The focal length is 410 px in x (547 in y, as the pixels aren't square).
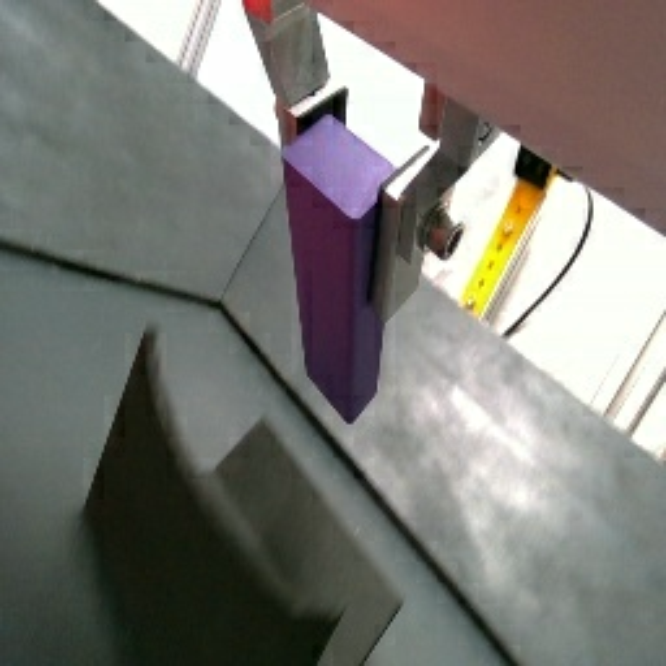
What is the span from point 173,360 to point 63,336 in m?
0.082

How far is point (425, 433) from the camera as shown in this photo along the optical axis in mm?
380

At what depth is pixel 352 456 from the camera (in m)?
0.371

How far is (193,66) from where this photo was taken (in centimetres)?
91.3

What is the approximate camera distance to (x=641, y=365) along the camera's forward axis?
41.6 centimetres

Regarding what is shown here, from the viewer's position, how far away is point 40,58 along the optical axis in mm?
343

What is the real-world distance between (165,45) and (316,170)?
39.19 inches

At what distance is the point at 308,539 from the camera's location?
22.7cm

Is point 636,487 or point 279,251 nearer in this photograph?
point 636,487

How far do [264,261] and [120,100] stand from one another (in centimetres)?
19.9

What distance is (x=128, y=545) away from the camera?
0.564 ft

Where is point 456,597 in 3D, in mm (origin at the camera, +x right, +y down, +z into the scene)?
(103, 153, 316)

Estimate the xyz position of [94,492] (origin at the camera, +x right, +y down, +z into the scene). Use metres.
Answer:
(-0.107, 0.055, 0.188)

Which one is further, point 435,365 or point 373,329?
point 435,365

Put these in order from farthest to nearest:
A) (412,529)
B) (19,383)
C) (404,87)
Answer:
1. (404,87)
2. (412,529)
3. (19,383)

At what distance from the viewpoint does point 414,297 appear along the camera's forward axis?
1.541ft

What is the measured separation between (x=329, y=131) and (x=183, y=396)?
0.756 ft

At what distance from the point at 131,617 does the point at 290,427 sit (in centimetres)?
21.1

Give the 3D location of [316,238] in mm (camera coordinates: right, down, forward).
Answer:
(-3, -22, 125)

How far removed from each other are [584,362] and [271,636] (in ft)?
1.577

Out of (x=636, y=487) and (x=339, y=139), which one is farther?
(x=636, y=487)

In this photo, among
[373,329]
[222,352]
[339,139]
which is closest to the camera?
[339,139]

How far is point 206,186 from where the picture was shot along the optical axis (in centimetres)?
48.1
